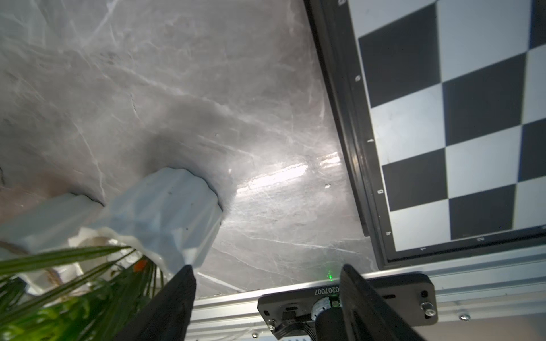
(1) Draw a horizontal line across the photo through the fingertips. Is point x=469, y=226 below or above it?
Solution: Point x=469, y=226 appears above the fingertips in the photo.
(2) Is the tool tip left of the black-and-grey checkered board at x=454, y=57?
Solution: yes
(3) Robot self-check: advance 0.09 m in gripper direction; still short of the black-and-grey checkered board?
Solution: no
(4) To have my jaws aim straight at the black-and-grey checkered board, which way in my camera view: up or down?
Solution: The gripper should go up.
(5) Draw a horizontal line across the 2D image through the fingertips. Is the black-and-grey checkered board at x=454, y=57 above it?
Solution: Yes.
